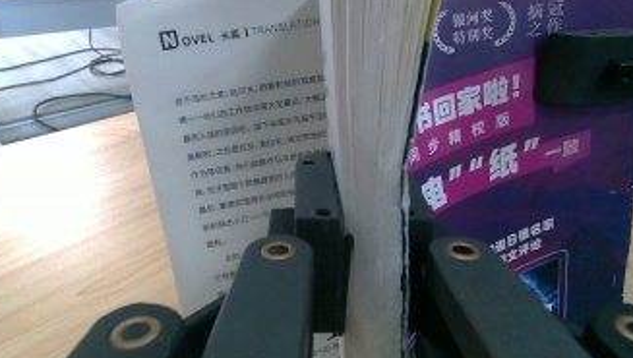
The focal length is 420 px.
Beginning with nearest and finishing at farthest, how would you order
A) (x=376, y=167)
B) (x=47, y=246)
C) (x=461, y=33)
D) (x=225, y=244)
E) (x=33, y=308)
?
(x=376, y=167)
(x=461, y=33)
(x=225, y=244)
(x=33, y=308)
(x=47, y=246)

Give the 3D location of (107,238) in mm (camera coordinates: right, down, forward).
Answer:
(-158, 45, 316)

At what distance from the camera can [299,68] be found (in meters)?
0.15

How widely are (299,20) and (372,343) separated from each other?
11.0 centimetres

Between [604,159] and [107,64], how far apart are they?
2270 millimetres

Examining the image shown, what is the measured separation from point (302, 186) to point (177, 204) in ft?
0.24

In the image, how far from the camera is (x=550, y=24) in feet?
0.47

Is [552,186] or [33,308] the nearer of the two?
[552,186]

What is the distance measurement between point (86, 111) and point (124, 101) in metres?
0.16

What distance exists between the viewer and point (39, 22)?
1603mm

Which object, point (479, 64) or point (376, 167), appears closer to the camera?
point (376, 167)

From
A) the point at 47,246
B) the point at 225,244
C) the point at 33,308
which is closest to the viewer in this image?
the point at 225,244

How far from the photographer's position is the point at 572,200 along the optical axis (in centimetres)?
16.4

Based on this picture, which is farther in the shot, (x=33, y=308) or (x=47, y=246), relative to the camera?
(x=47, y=246)

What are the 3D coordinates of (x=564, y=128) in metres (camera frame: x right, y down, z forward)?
(0.092, -0.019, 0.155)

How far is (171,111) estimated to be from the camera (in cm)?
14.0

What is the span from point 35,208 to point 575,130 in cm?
36.7

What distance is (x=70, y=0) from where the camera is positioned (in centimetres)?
164.9

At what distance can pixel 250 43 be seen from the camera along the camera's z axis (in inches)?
5.73

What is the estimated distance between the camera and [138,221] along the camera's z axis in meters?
0.34

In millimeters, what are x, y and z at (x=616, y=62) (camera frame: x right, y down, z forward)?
(99, -38, 138)

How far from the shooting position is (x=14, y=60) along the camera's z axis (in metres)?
1.95

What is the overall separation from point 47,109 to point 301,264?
6.261 ft
